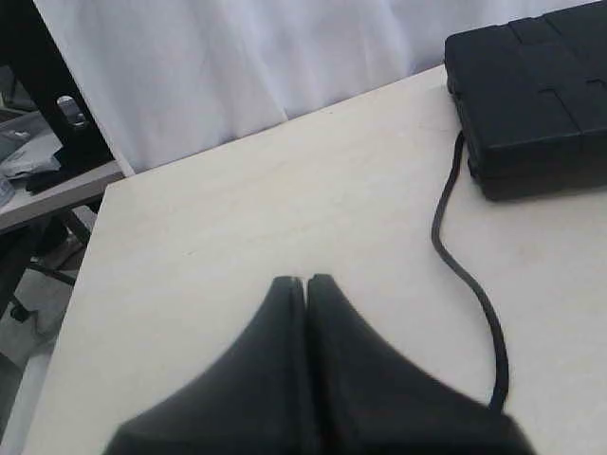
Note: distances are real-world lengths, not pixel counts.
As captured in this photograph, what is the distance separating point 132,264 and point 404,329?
0.301 metres

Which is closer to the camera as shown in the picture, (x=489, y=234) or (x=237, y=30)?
(x=489, y=234)

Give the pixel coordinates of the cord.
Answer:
[464,276]

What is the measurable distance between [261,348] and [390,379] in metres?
0.023

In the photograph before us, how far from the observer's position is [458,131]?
52.2 centimetres

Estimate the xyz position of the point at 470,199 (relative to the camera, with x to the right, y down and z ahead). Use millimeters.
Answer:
(152, -6, 422)

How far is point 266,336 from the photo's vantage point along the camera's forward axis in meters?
0.084

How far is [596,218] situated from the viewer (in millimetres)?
361

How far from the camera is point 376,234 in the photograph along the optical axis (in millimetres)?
419

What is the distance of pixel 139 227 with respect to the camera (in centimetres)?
55.3

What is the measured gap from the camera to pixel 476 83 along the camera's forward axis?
46.1cm

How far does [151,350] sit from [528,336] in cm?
28.3

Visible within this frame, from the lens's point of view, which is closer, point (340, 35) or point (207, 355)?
point (207, 355)

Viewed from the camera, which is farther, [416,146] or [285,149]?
[285,149]

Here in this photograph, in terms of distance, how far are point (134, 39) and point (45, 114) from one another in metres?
0.273

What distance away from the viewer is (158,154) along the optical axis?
0.676 meters

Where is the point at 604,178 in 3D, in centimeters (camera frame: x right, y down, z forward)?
(24.5, -2.2, 38.2)

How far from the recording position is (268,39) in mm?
618
